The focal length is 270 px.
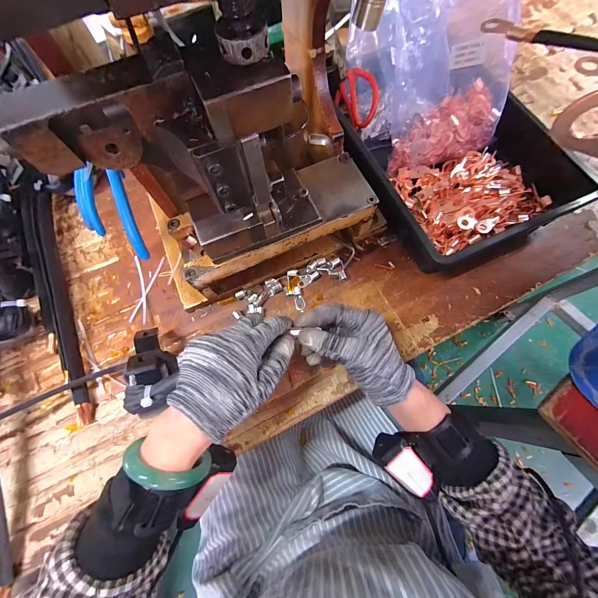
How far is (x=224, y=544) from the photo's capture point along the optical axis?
1.198 feet

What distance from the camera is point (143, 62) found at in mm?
165

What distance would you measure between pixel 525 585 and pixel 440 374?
0.830 m

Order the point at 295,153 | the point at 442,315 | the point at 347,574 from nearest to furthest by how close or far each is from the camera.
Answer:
the point at 347,574, the point at 295,153, the point at 442,315

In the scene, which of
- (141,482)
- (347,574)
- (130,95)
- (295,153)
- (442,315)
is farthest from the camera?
(442,315)

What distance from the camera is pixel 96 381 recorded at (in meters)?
0.343

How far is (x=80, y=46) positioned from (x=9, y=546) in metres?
0.475

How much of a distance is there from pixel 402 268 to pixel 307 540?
0.370 metres

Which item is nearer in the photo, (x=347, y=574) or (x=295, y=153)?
(x=347, y=574)

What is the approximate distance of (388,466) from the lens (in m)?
0.259

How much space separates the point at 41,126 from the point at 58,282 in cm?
27.6

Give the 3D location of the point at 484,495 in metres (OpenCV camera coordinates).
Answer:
(0.167, 0.176, 0.245)

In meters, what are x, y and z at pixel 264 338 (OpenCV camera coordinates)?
(-0.030, 0.034, 0.241)

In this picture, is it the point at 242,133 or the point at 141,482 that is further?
the point at 141,482

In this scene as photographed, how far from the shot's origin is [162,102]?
0.171 meters

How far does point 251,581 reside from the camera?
0.335 metres

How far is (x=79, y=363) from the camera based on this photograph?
1.124 ft

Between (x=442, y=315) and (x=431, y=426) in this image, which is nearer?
(x=431, y=426)

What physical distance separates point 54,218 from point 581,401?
75.5 centimetres

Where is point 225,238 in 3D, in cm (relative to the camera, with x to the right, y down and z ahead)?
(-7.3, -6.0, 27.1)

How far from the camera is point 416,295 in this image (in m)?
0.367

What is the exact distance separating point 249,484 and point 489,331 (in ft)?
3.387

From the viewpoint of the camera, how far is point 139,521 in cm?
19.8
